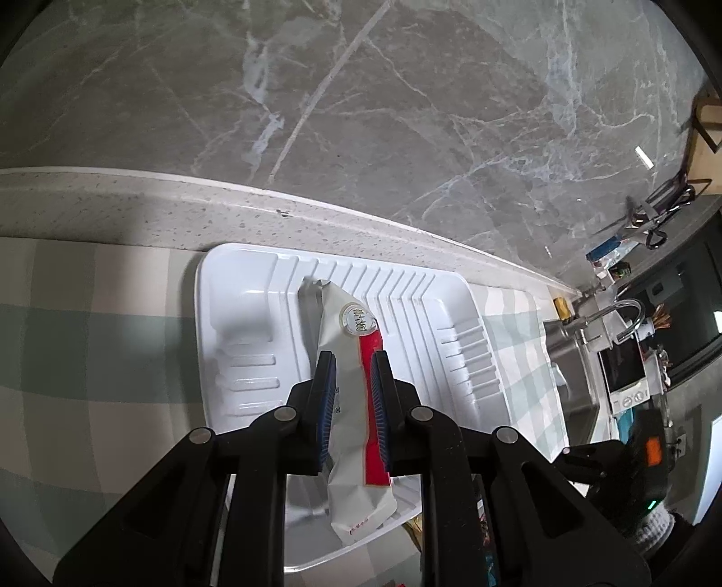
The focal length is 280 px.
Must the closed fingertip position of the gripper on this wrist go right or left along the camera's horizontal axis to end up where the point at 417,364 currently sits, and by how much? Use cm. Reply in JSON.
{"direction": "right", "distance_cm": 6.0}

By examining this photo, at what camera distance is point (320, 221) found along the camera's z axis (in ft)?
0.599

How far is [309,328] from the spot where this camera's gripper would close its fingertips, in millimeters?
80

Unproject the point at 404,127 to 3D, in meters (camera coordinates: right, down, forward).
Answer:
(0.030, -0.095, 0.140)

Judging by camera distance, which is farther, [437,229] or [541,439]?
[541,439]

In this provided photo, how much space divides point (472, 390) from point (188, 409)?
0.897ft

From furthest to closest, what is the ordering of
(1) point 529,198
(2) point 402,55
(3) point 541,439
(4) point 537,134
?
1. (3) point 541,439
2. (1) point 529,198
3. (4) point 537,134
4. (2) point 402,55

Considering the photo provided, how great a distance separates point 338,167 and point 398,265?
0.373ft

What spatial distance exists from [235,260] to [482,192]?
0.201 metres

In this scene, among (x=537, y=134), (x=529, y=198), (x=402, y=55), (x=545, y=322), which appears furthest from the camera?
(x=545, y=322)

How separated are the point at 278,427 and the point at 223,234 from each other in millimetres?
137

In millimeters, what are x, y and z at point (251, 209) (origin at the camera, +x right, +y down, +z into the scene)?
(-61, -49, 155)

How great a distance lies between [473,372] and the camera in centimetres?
28.2

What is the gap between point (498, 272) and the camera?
0.360m

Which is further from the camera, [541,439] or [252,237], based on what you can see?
[541,439]

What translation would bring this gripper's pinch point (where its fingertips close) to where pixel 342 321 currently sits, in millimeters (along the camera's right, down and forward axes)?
(-6, -15, 54)

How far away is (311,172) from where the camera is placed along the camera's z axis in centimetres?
15.8

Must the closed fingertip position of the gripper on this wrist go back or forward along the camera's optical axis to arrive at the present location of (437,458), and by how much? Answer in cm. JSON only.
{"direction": "back", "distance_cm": 7.5}

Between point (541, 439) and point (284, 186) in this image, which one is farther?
point (541, 439)

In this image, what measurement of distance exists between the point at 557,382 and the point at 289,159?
50.97 inches

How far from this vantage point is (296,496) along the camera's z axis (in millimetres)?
140

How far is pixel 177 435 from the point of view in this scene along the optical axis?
0.120 meters

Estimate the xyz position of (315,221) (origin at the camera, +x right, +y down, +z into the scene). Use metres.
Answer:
(-0.024, -0.047, 0.181)

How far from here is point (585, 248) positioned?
40.8cm

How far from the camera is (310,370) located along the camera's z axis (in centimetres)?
19.0

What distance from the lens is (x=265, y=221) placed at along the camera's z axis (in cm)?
16.6

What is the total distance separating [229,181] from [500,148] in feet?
0.606
